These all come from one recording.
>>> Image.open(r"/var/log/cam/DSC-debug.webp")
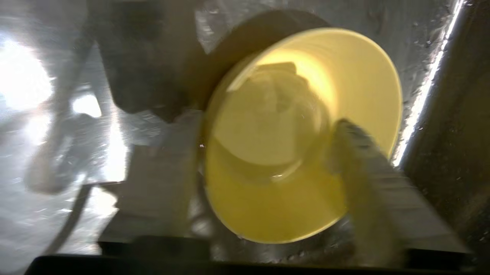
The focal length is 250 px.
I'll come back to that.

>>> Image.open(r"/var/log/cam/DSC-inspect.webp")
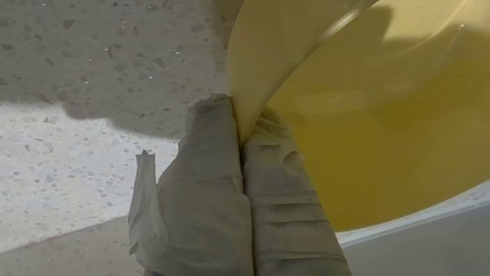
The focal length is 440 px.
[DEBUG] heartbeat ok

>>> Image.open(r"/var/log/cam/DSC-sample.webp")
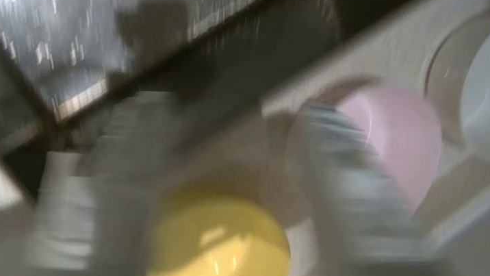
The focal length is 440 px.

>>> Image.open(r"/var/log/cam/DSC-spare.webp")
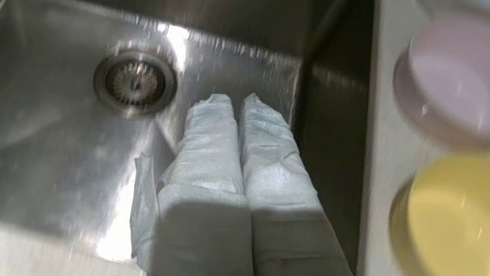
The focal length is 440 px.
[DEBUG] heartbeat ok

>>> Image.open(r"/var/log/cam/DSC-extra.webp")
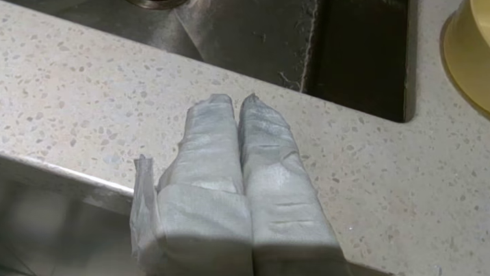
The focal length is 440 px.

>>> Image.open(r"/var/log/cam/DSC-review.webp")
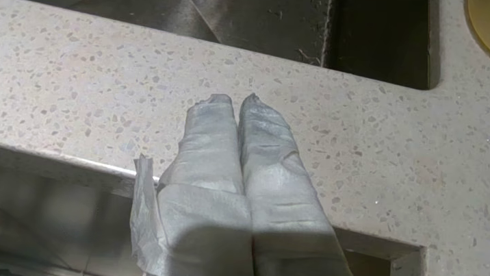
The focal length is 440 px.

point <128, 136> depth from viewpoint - 242 millimetres.
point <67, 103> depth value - 244 millimetres.
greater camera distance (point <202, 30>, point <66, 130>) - Point <202, 30>.
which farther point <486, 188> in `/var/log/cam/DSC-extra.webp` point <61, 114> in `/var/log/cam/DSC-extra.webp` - Point <486, 188> in `/var/log/cam/DSC-extra.webp`.
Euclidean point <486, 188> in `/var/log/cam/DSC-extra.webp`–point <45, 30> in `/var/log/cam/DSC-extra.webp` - 292 millimetres.
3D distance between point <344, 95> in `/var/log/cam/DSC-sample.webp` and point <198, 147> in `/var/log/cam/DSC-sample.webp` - 121 millimetres.
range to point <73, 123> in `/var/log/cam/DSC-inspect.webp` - 179 millimetres.
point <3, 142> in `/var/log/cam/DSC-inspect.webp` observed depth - 175 millimetres.
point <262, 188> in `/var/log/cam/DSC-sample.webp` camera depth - 360 millimetres.
